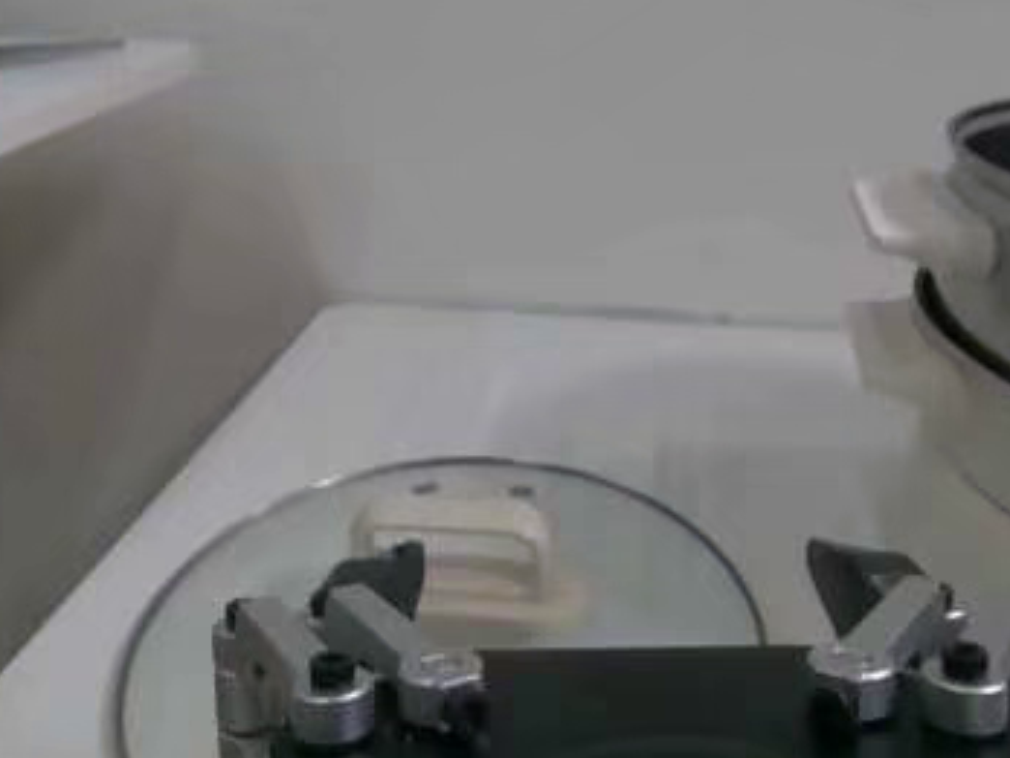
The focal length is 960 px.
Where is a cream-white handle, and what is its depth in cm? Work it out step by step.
Pixel: (924, 227)
Edge pixels: (863, 223), (985, 223)
Size in the image = 985 - 863 = 122 px
True size ≈ 4.5 cm
Depth = focal length × true size / size in the image = 960 × 4.5 / 122 = 35.4 cm
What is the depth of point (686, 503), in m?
0.533
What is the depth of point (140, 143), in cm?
75.2
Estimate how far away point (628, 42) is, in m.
0.682
